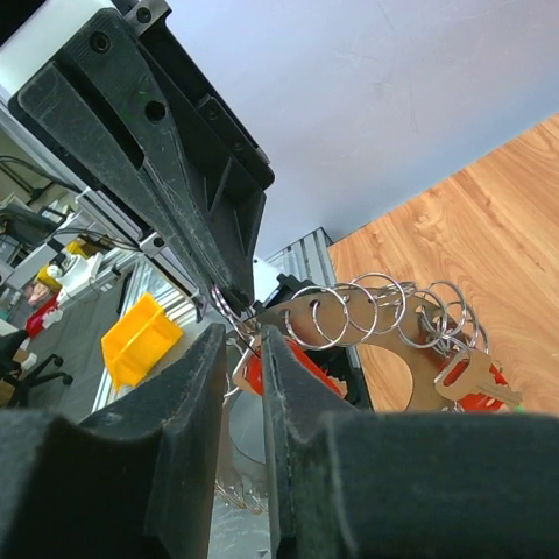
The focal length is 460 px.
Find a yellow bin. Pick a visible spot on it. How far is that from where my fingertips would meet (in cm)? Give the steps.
Where the fingertips would meet: pixel (242, 336), depth: about 14.9 cm
Yellow bin: pixel (144, 334), depth: about 88.6 cm
Forward = object depth - fingertip depth = 88.6 - 14.9 = 73.7 cm
Right of the fingertips: about -22.2 cm
Down from the fingertips: about 9.4 cm
Distance = sqrt(forward^2 + right^2 + down^2) = sqrt(73.7^2 + (-22.2)^2 + 9.4^2) = 77.5 cm
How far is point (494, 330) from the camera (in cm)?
52.7
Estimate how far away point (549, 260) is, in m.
0.544
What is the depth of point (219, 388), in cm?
11.9
